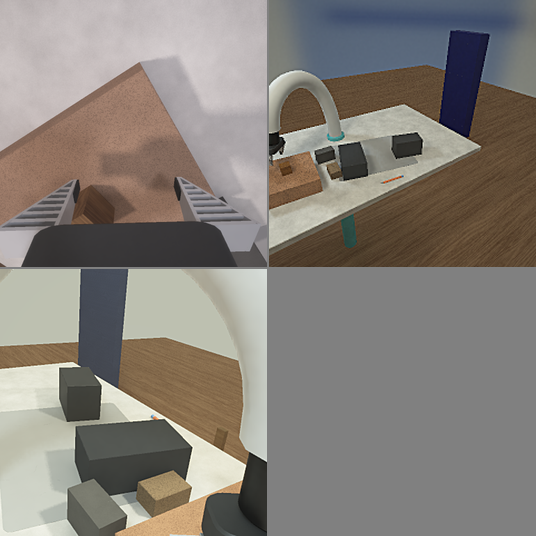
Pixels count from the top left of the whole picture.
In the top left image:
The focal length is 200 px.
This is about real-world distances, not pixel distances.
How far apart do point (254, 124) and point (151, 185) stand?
14.2 cm

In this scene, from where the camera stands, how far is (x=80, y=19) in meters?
0.189

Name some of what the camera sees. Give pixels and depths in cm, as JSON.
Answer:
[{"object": "box", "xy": [96, 153], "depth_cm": 17.4}]

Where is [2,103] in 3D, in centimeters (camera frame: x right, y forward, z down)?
(-14.4, 22.0, -3.3)

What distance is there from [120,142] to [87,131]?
2.9 cm

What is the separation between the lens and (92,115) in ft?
0.527

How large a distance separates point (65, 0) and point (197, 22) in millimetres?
123

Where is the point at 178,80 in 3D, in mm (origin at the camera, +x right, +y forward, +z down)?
(47, 214, -55)

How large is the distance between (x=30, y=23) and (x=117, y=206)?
0.633 feet

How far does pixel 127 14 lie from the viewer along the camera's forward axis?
0.619 ft

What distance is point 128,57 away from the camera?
204 mm

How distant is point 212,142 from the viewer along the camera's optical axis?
0.244 meters

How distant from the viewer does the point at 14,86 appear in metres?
0.213

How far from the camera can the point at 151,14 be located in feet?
0.620

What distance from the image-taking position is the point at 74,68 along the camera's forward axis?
207 millimetres
